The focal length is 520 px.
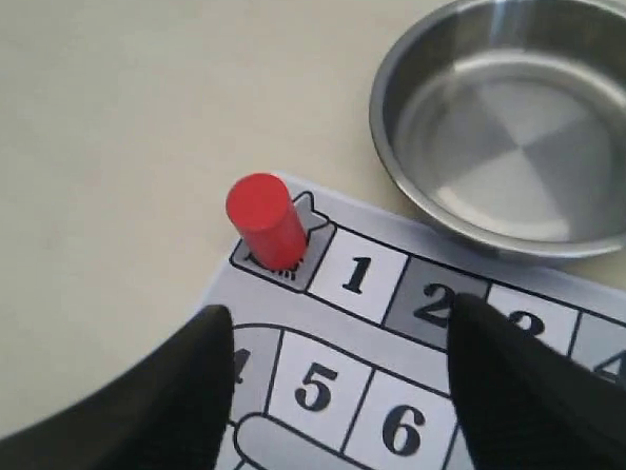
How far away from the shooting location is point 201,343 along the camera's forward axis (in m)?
0.097

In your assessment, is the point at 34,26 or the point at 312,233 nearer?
the point at 312,233

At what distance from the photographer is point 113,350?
30.3cm

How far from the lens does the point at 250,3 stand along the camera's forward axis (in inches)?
16.29

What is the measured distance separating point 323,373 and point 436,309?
0.233 ft

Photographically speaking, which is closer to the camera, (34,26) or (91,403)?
(91,403)

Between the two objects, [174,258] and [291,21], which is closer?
[174,258]

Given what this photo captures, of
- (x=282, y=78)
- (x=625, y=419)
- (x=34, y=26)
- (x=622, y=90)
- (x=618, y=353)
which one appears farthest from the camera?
(x=34, y=26)

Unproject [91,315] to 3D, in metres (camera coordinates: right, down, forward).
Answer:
(-0.132, 0.048, 0.315)

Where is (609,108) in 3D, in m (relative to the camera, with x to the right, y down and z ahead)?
(0.184, -0.079, 0.320)

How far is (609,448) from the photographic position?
0.059 m

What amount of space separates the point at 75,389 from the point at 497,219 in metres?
0.258

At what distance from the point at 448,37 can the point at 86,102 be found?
0.870 ft

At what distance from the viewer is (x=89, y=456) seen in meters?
0.061

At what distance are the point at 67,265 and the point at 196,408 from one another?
0.965ft

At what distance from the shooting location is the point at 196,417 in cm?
7.1

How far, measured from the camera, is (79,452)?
6.1cm

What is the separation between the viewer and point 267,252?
0.940ft

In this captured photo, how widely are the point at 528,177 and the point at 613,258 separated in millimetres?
65

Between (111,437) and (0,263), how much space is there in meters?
0.328

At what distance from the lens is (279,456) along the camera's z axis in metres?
0.263

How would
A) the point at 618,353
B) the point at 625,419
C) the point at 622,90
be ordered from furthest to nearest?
the point at 622,90 > the point at 618,353 > the point at 625,419

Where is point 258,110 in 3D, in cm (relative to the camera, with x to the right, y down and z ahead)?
(-3.8, -8.8, 36.5)
